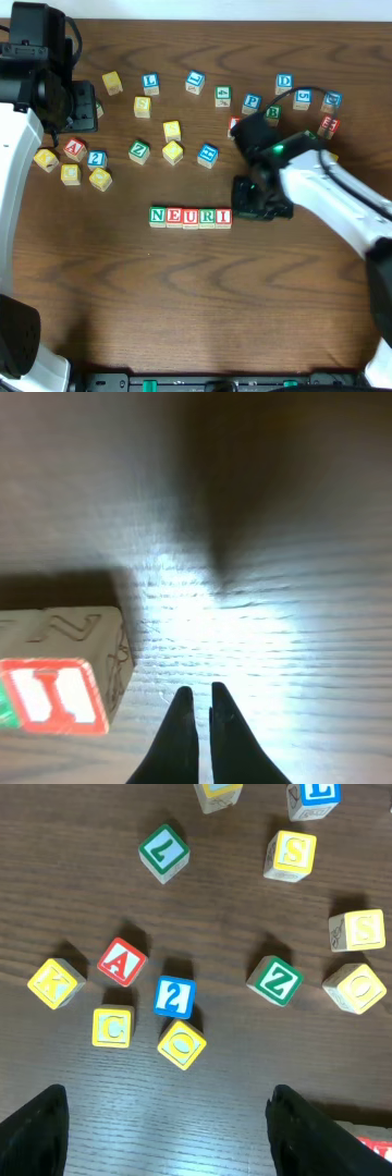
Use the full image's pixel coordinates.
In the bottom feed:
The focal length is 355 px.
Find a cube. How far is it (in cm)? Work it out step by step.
Position in the image: (121, 962)
Edges: (105, 951), (137, 973)
Size in the image = √((137 − 105)² + (973 − 951)²) = 39 px
Actual size ≈ 3.1 cm
Distance = focal length × actual size ÷ size in the image = 355 × 3.1 ÷ 39 = 28.2 cm
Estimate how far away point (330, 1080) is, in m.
0.309
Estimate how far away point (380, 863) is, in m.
0.300
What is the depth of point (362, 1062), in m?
0.308
